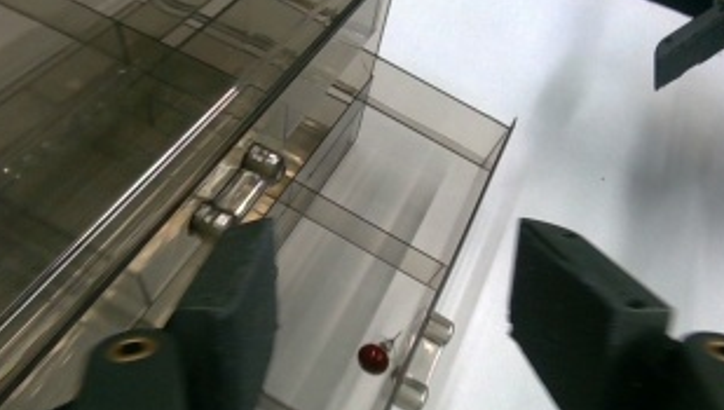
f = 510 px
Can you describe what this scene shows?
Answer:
A smoky, see-through plastic drawer unit sits on a white surface, with one of its drawers pulled open. A small, round, dark red item lies in the open drawer near its front. Dark gripper fingers come into view from the bottom left and right.
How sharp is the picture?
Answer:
Slightly soft, with blurry gripper fingers
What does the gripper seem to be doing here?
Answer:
Possibly reaching for something in a drawer
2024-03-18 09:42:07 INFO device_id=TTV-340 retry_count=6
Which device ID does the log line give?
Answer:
The device ID in the log line is TTV-340.
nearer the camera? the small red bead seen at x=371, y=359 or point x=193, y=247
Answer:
Point x=193, y=247
